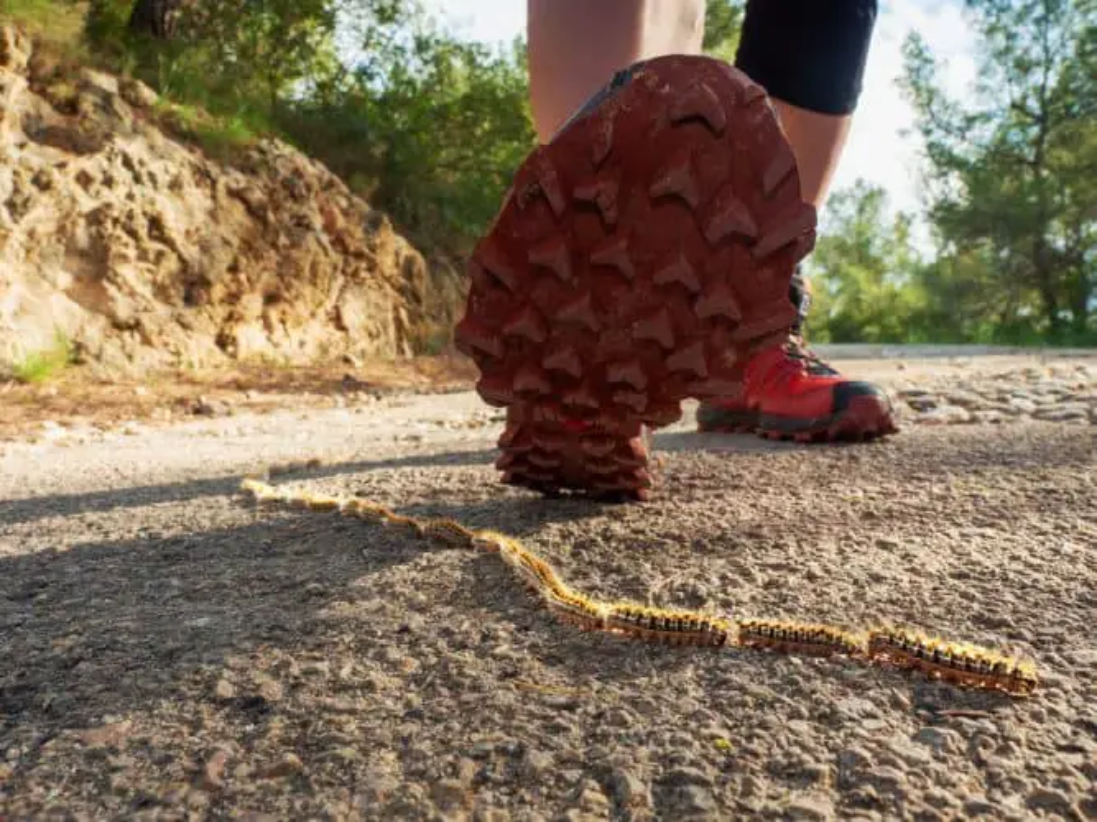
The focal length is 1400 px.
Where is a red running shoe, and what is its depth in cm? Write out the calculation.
Location: (634, 270)
Edge pixels: (522, 484), (739, 73)
Size in pixels = sqrt((739 - 522)^2 + (484 - 73)^2) = 465 px
Actual size: about 16.2 cm
Depth = focal length * actual size / size in pixels = 1400 * 16.2 / 465 = 48.8 cm
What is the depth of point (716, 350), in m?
0.493
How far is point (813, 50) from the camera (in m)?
0.710
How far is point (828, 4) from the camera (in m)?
0.707
